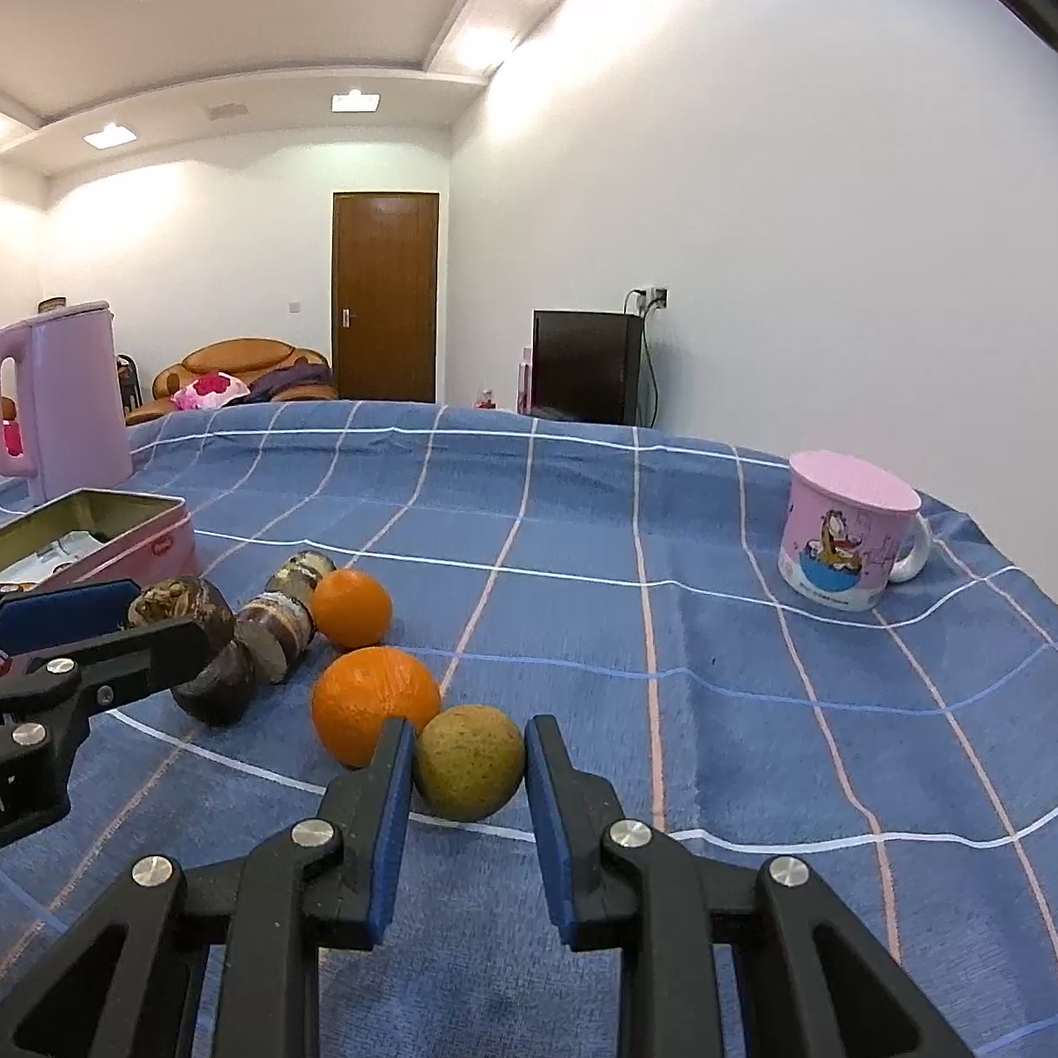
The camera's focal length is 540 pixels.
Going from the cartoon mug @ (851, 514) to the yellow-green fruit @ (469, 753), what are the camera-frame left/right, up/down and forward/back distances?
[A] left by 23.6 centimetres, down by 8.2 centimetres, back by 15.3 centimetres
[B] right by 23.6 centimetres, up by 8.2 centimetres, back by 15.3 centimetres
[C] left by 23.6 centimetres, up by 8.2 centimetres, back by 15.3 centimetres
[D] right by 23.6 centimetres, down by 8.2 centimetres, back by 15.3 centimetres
A
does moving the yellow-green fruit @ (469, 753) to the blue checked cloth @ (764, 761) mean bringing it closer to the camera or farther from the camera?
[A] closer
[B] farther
B
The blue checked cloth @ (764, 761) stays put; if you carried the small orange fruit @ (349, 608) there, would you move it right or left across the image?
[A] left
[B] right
B
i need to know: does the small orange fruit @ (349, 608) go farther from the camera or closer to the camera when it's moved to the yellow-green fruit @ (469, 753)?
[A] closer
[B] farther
A
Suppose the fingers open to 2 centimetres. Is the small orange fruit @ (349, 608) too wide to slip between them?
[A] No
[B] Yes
B
